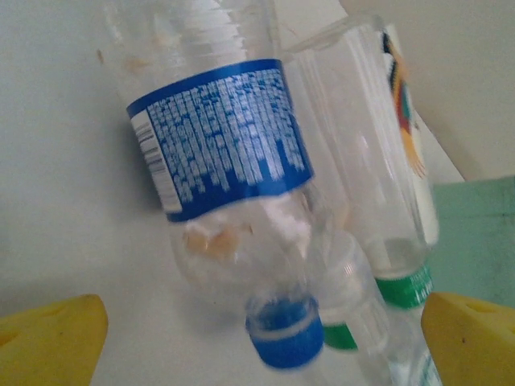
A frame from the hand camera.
**A robot reported the blue-label bottle at (218, 137) as the less distant object compared with the green-cap bottle at (378, 161). Was that report accurate? Answer in JSON.**
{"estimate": "yes"}

**Which direction should a lid resting on the green-cap bottle at (378, 161) be shifted in the image to cover the blue-label bottle at (218, 137) instead, right or left? Answer in JSON.**
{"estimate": "left"}

**Using column numbers that increase to the right, is the column of the green-cap bottle at (378, 161) the smaller number compared with the blue-label bottle at (218, 137)? Answer in JSON.**
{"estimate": "no"}

**If the arm drove the camera straight at either of the green-cap bottle at (378, 161) or the blue-label bottle at (218, 137) at the same speed, which would leave more time to stop before impact? Answer in JSON.**
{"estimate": "the green-cap bottle"}

